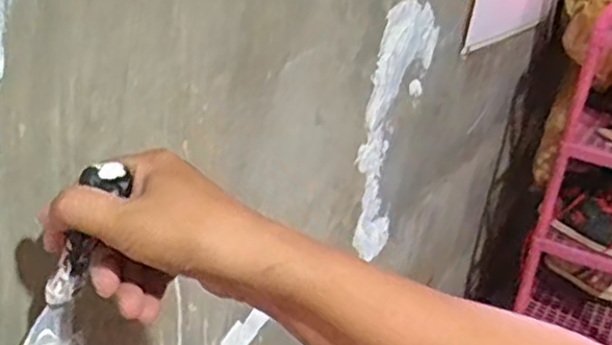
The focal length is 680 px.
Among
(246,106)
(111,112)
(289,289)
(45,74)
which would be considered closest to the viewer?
(289,289)

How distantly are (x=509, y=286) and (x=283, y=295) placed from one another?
1.34 metres

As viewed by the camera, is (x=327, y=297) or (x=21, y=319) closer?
(x=327, y=297)

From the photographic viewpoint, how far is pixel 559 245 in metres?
1.32

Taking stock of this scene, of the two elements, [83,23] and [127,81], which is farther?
[127,81]

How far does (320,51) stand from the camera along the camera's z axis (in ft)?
2.22

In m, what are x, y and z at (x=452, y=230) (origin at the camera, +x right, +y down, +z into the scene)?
(0.311, 0.124, 1.474)

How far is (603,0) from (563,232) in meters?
0.47

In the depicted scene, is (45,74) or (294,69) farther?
(294,69)

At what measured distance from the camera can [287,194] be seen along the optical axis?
75.0 cm

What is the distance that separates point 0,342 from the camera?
433mm

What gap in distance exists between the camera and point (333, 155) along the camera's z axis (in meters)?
0.79

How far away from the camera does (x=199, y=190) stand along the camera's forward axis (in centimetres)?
37.5

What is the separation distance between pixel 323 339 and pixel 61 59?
22.7 cm

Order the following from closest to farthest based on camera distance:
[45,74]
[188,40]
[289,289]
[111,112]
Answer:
[289,289], [45,74], [111,112], [188,40]

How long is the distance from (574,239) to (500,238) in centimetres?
21.4

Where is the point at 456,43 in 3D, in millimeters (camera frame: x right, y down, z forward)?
(214, -184, 988)

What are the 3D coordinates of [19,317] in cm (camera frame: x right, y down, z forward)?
(-18.8, 9.5, 43.9)

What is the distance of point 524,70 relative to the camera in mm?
1349

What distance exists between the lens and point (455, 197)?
141.1cm

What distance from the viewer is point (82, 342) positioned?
50.3 centimetres

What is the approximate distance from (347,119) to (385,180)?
0.19 m

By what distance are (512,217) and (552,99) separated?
263mm
